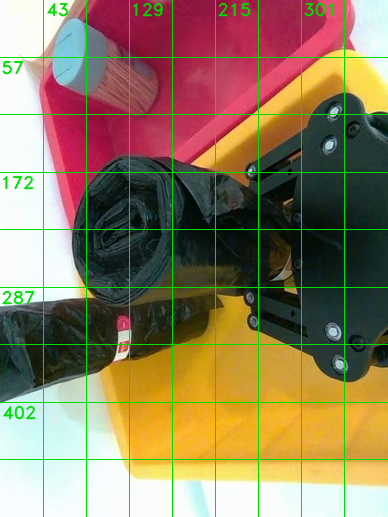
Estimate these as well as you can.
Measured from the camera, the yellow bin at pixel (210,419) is 0.267 m away.
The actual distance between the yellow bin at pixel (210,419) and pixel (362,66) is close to 0.261 m.
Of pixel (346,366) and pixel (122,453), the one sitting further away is pixel (122,453).
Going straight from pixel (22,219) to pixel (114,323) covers 0.140 m.
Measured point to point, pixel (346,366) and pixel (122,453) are 0.216 m apart.
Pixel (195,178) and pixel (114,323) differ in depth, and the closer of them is pixel (195,178).
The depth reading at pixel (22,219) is 0.270 m.
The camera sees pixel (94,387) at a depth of 0.267 m.
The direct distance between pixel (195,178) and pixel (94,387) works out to 0.234 m.
